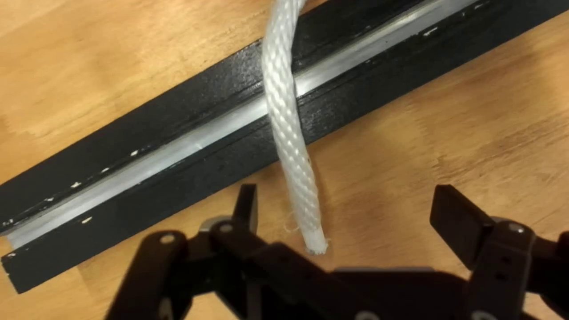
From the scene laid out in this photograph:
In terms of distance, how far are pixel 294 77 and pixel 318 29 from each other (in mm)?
30

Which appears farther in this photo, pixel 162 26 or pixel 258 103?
pixel 162 26

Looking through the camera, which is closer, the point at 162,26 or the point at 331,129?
the point at 331,129

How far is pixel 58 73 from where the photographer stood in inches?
10.28

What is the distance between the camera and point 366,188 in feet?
0.798

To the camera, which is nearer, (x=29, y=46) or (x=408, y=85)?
(x=408, y=85)

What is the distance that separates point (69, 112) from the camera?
0.262 metres

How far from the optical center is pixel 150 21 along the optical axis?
252mm

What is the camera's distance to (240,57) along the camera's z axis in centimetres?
19.0

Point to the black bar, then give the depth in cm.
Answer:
(311, 81), 18.7 cm

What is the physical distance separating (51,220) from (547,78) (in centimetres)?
34.5

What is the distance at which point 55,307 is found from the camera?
27.3 centimetres

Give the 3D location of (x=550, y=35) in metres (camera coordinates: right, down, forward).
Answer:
(0.183, -0.087, 0.225)

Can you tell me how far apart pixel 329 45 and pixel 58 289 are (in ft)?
0.946

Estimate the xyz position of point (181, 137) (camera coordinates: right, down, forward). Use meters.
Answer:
(-0.063, -0.015, 0.197)

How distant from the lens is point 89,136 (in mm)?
200

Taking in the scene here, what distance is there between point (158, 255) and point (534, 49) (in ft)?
0.882

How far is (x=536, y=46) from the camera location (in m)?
0.227
